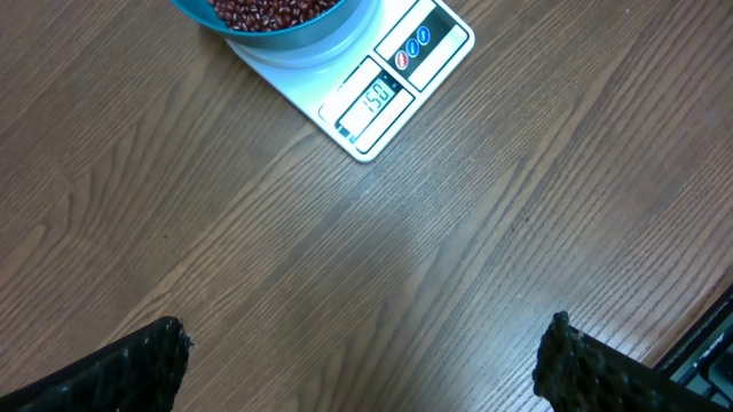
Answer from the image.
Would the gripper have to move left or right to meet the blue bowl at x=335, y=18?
left
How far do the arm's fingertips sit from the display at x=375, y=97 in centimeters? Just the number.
26.1
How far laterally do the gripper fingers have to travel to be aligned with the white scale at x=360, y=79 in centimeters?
left: 0.7
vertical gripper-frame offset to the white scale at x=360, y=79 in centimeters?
up: 3.0
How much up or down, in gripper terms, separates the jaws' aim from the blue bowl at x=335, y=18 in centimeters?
up: 7.7
